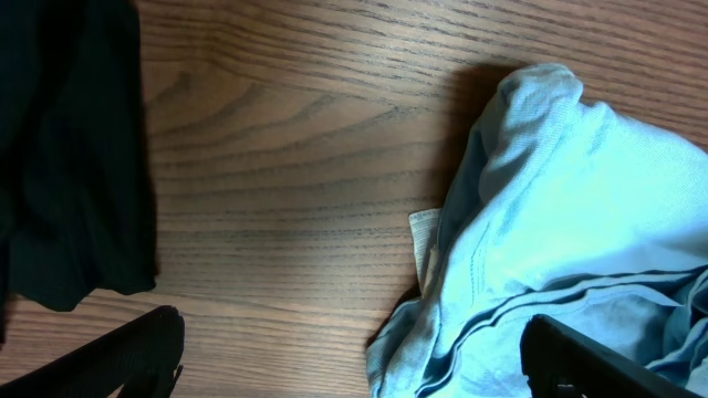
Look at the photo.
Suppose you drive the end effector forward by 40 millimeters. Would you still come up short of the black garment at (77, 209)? Yes.
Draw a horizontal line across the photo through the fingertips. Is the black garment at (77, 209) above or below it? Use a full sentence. The black garment at (77, 209) appears above the fingertips in the photo.
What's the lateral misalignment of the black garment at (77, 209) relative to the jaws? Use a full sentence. To line the gripper up with the black garment at (77, 209), it needs to move 116 millimeters to the left.
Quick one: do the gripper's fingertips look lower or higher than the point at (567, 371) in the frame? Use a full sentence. In the frame, the gripper's fingertips appear higher than the point at (567, 371).
